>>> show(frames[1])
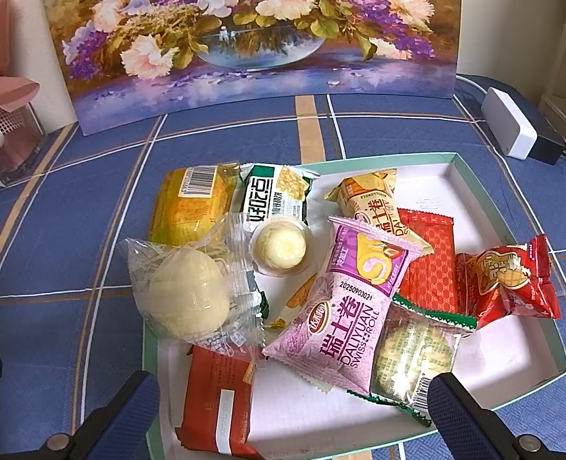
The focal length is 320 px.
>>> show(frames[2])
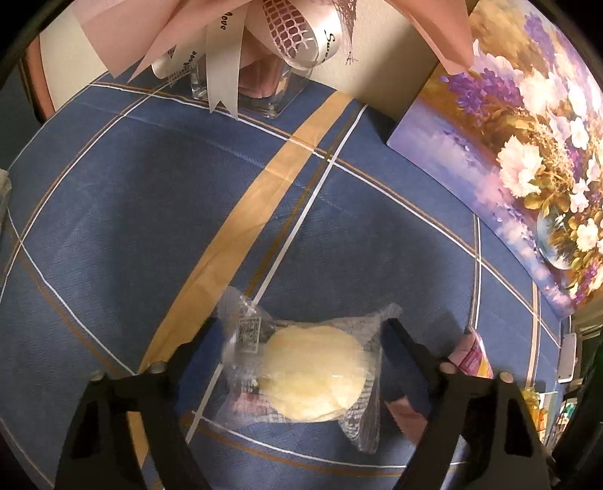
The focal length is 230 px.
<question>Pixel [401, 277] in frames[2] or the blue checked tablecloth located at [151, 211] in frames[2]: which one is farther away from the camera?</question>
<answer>pixel [401, 277] in frames[2]</answer>
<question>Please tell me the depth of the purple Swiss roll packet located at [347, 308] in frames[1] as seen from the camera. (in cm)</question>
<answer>16.8</answer>
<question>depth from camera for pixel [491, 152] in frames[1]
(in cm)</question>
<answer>34.0</answer>
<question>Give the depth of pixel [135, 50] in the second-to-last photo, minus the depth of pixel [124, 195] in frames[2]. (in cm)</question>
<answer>24.2</answer>
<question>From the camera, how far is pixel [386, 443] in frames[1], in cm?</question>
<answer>14.4</answer>
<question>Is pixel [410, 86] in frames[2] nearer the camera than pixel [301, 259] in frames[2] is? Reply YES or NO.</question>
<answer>NO</answer>
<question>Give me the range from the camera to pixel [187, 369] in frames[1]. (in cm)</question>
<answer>20.9</answer>
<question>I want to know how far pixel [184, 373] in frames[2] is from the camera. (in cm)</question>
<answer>6.3</answer>
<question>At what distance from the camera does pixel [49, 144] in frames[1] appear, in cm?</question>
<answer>48.2</answer>
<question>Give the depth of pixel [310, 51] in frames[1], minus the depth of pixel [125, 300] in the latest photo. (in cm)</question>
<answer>27.9</answer>
